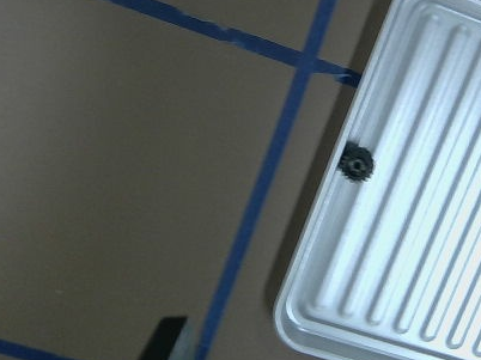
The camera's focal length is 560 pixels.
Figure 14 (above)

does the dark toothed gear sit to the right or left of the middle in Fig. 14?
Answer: Right.
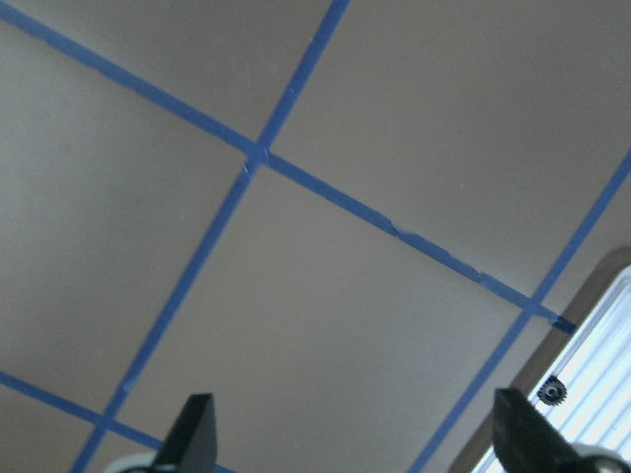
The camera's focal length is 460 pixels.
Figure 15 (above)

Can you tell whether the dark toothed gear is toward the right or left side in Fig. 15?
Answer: Right.
